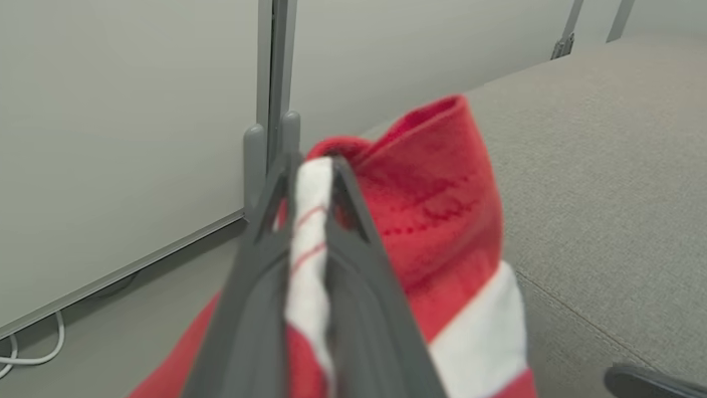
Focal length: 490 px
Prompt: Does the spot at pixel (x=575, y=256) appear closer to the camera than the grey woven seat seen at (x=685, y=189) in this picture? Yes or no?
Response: yes

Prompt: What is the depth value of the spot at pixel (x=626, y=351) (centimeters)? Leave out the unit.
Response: 38.9

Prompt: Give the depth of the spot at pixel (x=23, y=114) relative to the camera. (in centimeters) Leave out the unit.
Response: 50.8

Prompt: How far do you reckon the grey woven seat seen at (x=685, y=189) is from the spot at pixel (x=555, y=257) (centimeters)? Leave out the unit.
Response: 18.4

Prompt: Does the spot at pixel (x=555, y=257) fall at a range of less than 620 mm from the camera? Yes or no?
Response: yes

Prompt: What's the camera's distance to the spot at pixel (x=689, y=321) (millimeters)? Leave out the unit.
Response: 391

